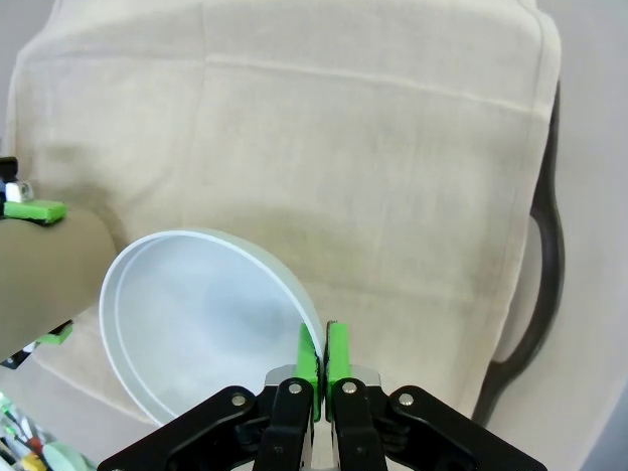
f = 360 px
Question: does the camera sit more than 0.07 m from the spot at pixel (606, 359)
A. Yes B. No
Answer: A

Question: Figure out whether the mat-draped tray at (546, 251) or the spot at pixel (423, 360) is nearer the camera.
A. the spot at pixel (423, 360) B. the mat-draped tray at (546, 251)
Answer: B

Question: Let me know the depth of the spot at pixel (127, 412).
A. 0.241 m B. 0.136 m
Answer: A

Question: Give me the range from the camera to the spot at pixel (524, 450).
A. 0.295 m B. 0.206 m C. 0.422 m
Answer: B

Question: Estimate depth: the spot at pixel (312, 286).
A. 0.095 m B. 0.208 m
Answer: B

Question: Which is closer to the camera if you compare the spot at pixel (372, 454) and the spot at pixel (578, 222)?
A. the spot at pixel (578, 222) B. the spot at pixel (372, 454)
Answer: B

